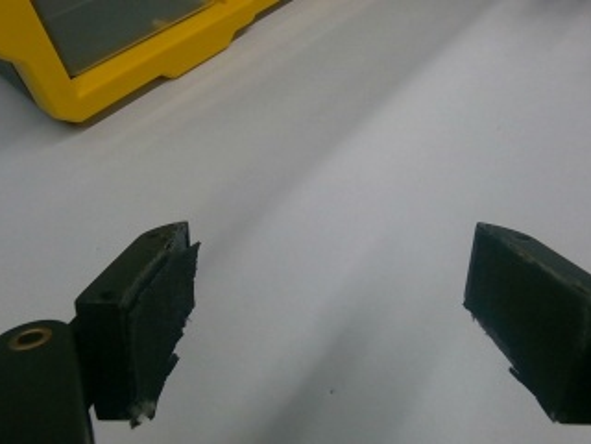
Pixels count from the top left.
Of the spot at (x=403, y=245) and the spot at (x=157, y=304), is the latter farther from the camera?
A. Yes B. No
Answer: B.
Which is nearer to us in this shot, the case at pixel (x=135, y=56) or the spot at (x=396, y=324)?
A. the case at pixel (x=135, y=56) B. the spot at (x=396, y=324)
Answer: B.
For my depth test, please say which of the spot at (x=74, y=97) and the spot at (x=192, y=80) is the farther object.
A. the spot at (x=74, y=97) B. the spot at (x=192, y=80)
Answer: B.
